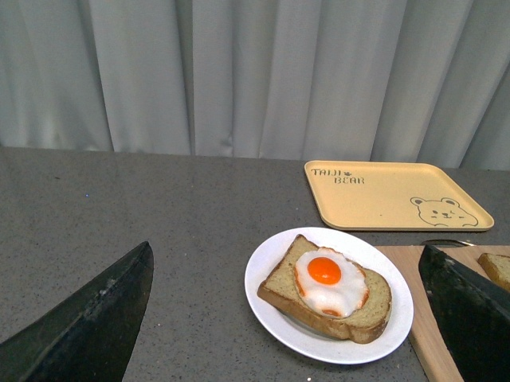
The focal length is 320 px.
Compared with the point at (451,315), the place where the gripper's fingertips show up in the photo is higher.
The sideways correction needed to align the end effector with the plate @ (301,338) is 40 mm to the right.
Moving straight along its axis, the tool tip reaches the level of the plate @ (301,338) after 135 mm.
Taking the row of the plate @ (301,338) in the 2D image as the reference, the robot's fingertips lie above it.
